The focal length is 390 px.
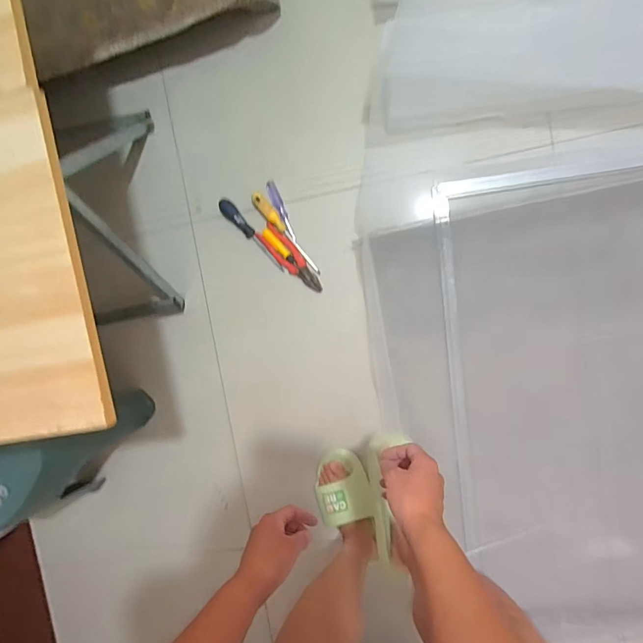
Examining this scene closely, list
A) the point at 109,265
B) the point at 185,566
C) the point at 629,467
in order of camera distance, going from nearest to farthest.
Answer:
the point at 109,265
the point at 629,467
the point at 185,566

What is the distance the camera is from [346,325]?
2.958 ft

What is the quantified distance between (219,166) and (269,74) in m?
0.247

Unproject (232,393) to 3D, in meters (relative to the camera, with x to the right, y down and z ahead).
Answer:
(-0.217, 0.176, 0.961)

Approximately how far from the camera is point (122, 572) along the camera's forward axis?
3.331 feet

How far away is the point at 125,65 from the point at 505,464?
4.086 feet

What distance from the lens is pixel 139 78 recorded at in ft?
2.939

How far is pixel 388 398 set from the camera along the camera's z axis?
88.4 cm

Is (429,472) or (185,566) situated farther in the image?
(185,566)

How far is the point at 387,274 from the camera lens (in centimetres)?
87.8

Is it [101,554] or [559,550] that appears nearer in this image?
[559,550]

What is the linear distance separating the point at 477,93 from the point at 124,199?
2.799 ft

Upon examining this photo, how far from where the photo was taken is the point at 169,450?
1003 millimetres

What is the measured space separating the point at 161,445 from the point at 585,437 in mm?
1019

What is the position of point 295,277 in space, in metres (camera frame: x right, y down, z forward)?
(-0.060, -0.103, 0.915)

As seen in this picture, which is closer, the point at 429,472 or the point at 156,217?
the point at 429,472

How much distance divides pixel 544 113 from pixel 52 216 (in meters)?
0.930

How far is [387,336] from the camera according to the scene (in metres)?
0.884

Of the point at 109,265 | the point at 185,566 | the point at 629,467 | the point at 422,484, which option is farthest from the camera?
the point at 185,566

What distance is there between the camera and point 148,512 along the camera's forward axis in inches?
39.59

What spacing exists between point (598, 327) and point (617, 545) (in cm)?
49.3

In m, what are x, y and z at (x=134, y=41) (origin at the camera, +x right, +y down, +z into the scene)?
(-0.385, -0.577, 0.809)

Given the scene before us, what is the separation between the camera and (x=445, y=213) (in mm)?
860
